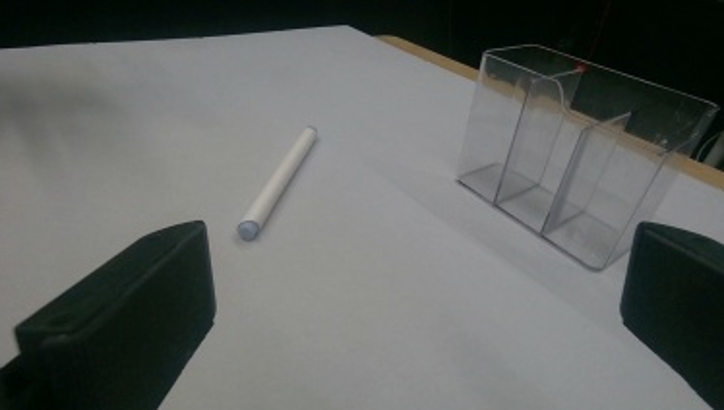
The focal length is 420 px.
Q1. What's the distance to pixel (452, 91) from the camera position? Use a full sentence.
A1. Measured from the camera, pixel (452, 91) is 50.3 centimeters away.

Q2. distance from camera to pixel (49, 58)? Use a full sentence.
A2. Pixel (49, 58) sits 46.6 centimeters from the camera.

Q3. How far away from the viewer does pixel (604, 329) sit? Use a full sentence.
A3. In camera coordinates, pixel (604, 329) has a depth of 22.0 centimeters.

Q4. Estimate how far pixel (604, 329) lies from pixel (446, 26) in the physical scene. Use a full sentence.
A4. The 3D distance between pixel (446, 26) and pixel (604, 329) comes to 148.2 centimeters.

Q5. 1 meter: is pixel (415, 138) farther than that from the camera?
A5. no

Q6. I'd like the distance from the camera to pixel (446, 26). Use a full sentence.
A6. Pixel (446, 26) is at a depth of 150.8 centimeters.

